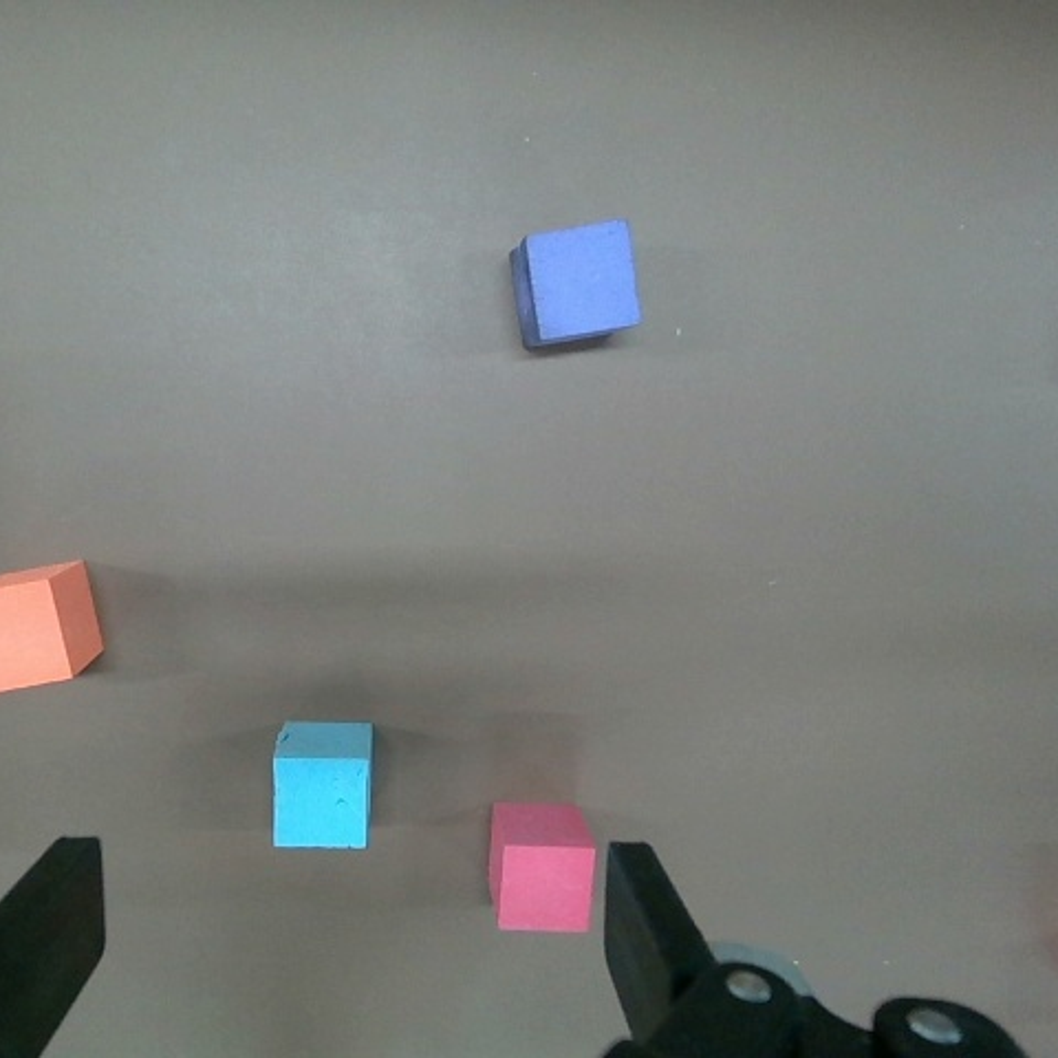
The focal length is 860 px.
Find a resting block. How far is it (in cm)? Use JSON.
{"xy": [320, 759], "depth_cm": 51.3}
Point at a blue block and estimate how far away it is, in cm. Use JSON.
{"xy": [574, 274], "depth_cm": 47.8}
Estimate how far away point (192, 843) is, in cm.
58.9
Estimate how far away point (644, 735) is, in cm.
58.5
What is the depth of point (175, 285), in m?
0.528
